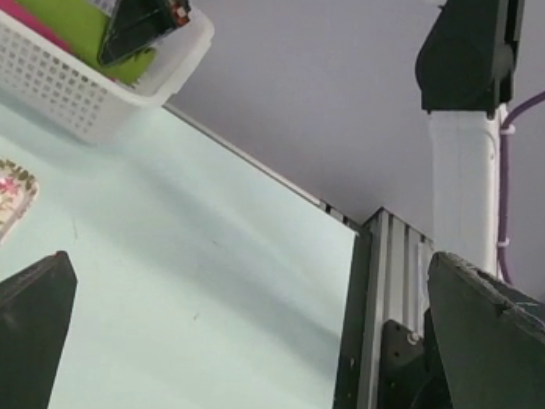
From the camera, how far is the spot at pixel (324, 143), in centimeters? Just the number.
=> 85.7
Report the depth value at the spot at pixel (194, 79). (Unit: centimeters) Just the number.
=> 83.1
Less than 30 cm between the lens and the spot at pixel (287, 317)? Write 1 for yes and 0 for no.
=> 0
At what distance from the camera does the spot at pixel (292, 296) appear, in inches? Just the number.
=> 26.8
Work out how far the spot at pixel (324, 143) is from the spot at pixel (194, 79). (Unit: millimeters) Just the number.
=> 200
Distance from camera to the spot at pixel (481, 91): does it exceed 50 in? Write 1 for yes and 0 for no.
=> 0
